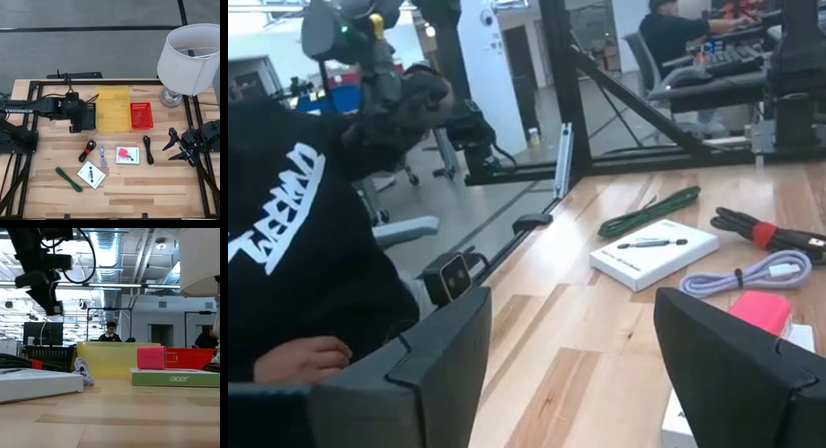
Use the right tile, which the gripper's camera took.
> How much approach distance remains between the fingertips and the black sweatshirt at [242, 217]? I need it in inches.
12.0 inches.
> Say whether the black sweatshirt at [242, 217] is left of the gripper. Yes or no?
Yes.
